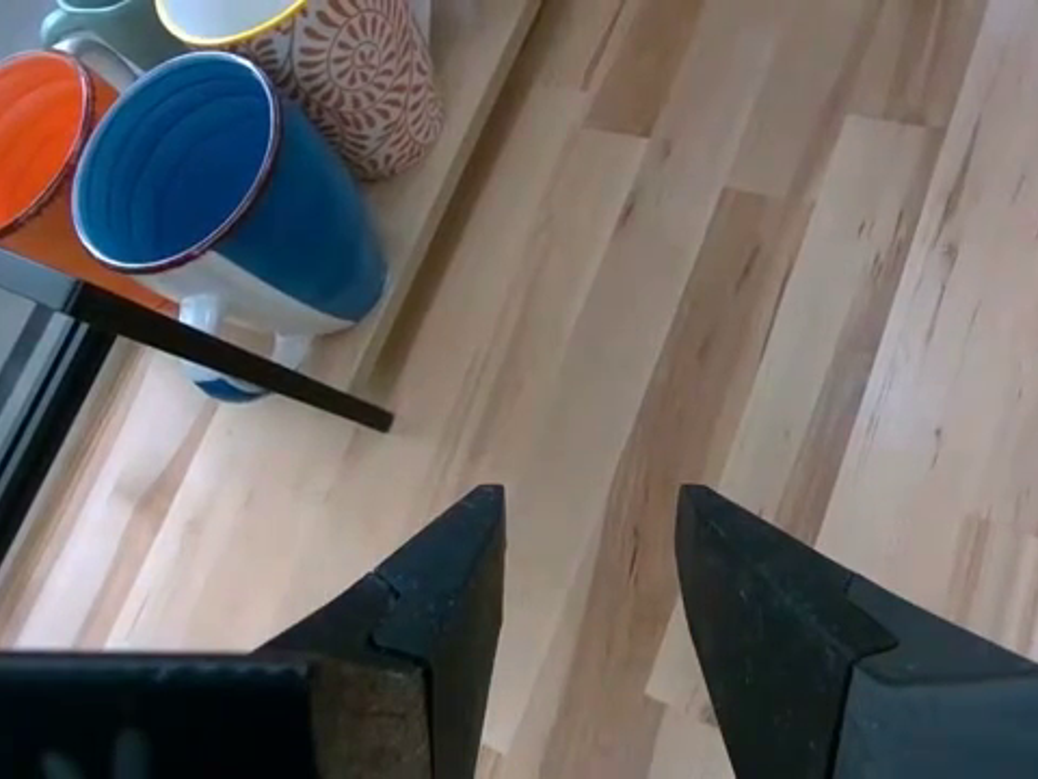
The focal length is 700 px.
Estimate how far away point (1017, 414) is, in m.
0.274
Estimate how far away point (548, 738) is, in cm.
29.1
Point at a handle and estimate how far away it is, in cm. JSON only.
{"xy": [202, 306], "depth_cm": 24.9}
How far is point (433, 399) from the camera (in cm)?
35.2
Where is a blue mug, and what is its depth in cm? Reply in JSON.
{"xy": [284, 252], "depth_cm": 24.8}
